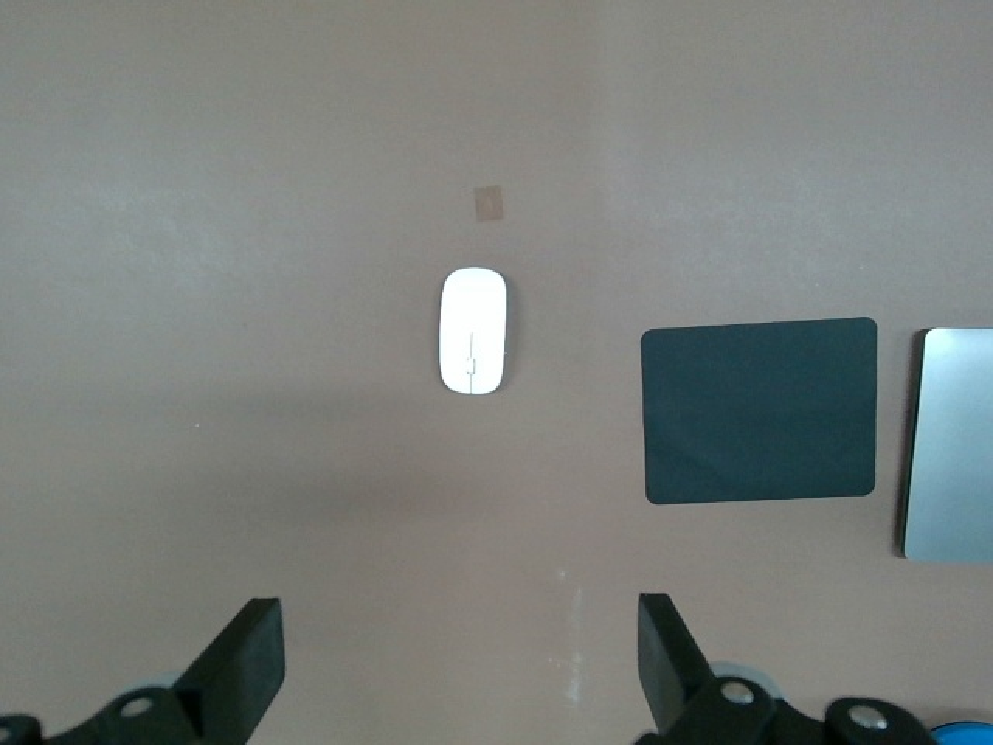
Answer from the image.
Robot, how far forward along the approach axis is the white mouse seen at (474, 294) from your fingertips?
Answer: 38.3 cm ahead.
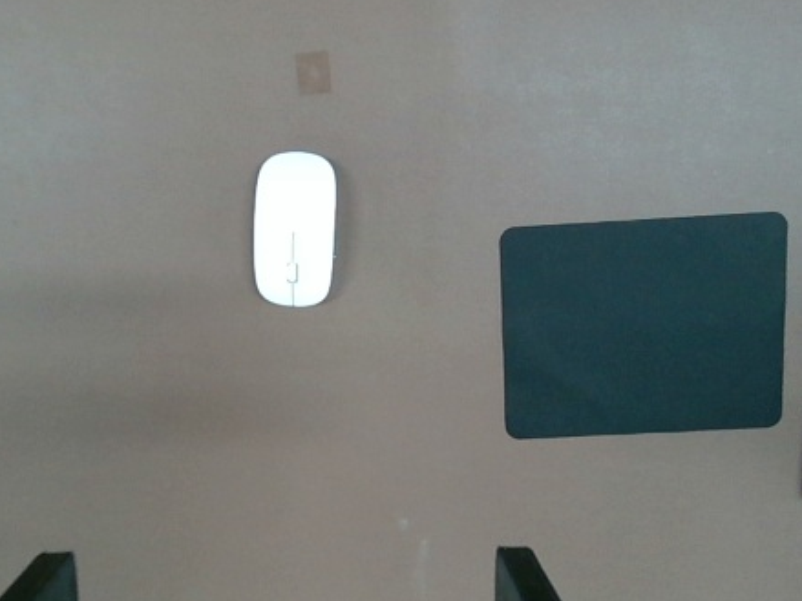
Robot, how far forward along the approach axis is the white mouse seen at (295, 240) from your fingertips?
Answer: 36.2 cm ahead.
